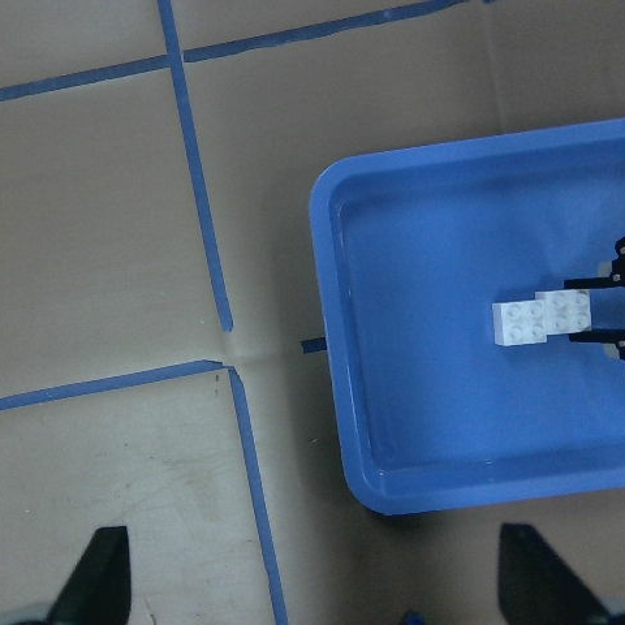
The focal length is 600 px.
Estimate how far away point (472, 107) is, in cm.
46.5
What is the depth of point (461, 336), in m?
0.470
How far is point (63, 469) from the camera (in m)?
0.485
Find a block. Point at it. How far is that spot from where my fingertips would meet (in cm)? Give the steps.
Where the fingertips would meet: at (317, 531), depth ≈ 16.0 cm
Block: at (517, 319), depth ≈ 44.8 cm
Forward = object depth − fingertip depth = 44.8 − 16.0 = 28.8 cm
Right of the fingertips ≈ 17.1 cm
Down from the fingertips ≈ -5.4 cm
Straight-line distance = √(forward² + right² + down²) = √(28.8² + 17.1² + (-5.4)²) = 33.9 cm
